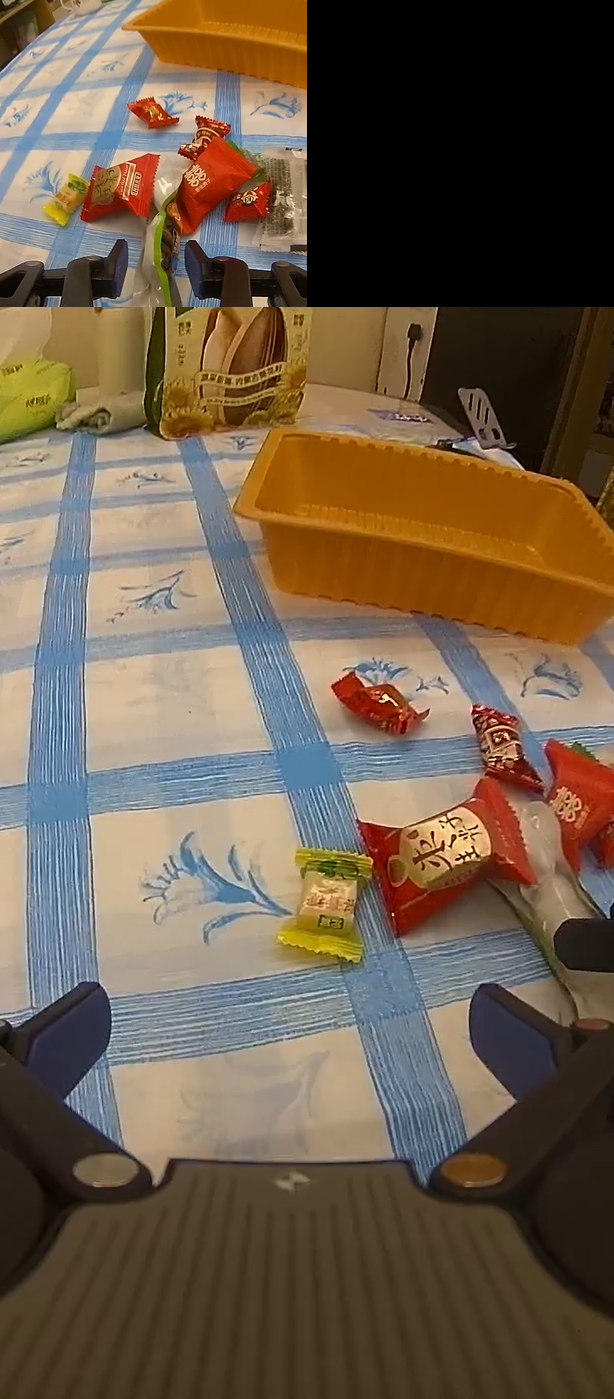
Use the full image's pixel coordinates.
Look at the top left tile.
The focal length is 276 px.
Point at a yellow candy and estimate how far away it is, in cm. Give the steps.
Pixel: (66, 198)
Opposite edges: (51, 220), (81, 177)
Apparent size = √((81 − 51)² + (220 − 177)²) = 52 px
Real size ≈ 4.8 cm
Depth = focal length × real size ÷ apparent size = 276 × 4.8 ÷ 52 = 25.5 cm
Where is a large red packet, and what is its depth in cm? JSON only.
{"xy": [121, 187], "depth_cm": 20.0}
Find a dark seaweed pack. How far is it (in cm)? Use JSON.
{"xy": [291, 198], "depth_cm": 17.5}
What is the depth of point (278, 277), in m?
0.08
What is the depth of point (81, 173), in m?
0.26
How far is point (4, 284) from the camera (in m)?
0.07
